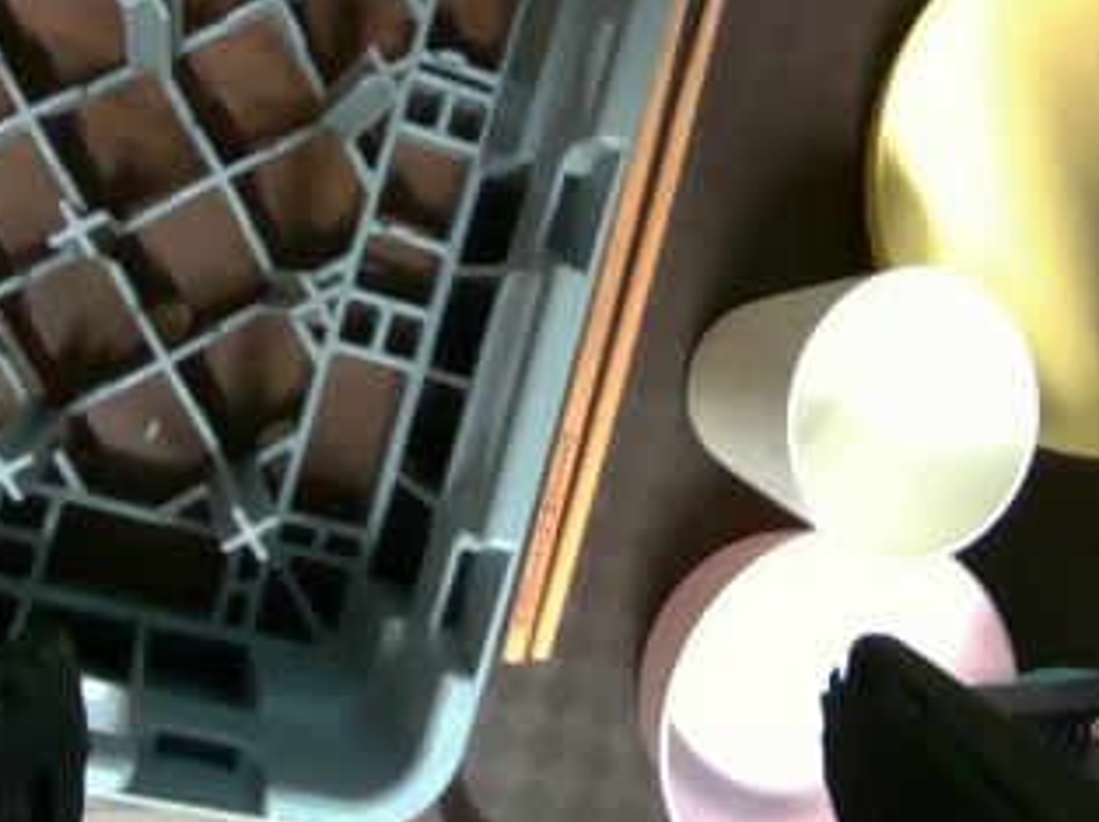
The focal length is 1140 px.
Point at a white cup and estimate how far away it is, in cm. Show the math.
Position in the image: (859, 379)
Opposite edges: (839, 280), (894, 554)
Apparent span = √((894 - 839)² + (554 - 280)²) = 279 px
Actual span ≈ 7.3 cm
Distance from the camera = focal length × actual span / apparent span = 1140 × 7.3 / 279 = 29.8 cm
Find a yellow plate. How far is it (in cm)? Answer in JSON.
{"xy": [1093, 138], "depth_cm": 40.6}
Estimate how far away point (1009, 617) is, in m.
0.402
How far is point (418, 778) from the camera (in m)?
0.250
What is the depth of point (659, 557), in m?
0.368
